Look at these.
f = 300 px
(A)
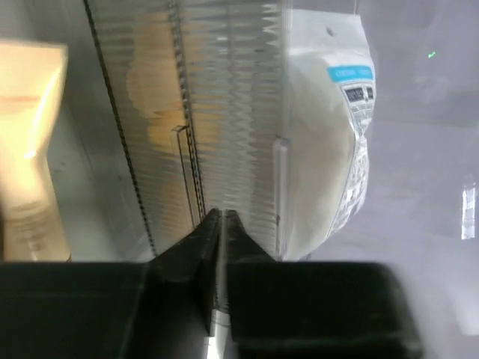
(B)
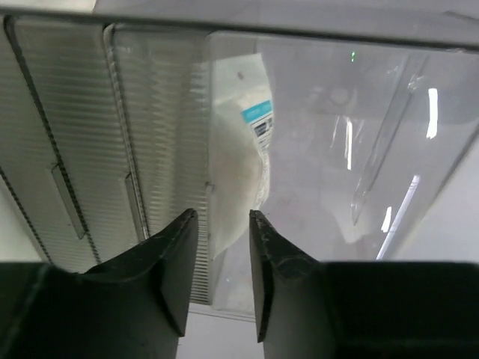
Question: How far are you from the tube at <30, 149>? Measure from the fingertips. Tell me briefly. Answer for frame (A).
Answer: That's about 104 millimeters.

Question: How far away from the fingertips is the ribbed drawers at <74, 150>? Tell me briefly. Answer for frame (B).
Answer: 114 millimeters away.

